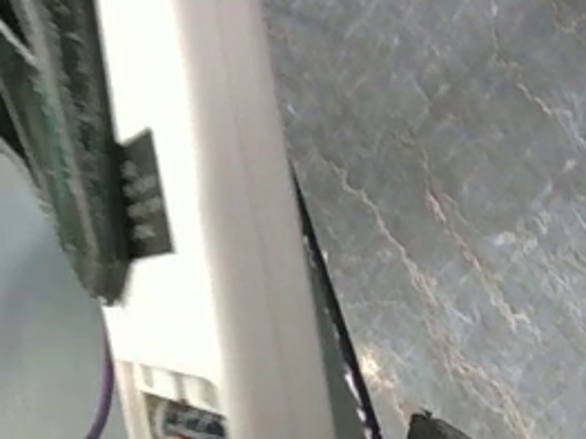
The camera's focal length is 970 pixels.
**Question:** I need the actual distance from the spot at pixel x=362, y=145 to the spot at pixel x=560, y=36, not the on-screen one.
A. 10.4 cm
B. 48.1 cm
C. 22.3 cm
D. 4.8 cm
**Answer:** A.

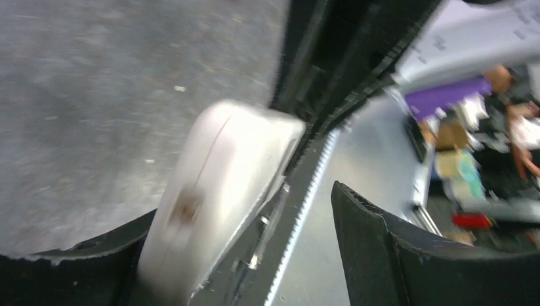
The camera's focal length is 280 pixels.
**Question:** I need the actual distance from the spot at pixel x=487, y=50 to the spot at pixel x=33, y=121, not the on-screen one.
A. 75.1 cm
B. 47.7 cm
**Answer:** A.

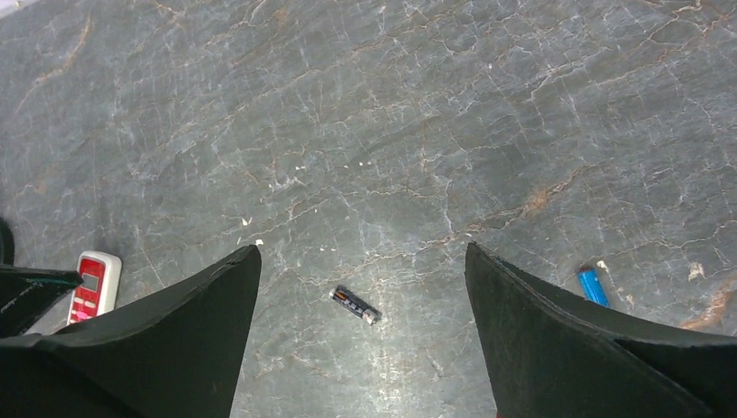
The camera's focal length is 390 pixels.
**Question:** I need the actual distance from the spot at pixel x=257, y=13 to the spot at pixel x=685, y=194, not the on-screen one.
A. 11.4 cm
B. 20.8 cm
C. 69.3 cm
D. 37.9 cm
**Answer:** D.

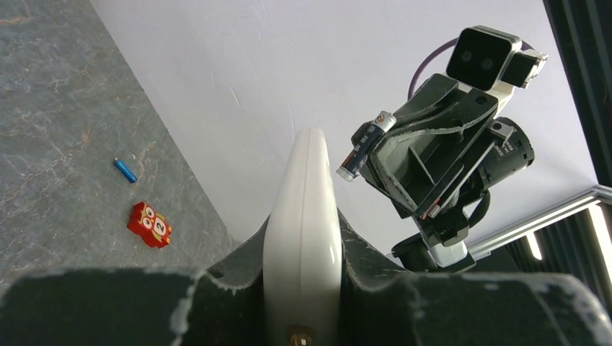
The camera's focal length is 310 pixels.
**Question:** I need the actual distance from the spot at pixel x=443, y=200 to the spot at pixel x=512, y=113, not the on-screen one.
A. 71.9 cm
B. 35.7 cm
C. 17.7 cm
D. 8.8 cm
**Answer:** A.

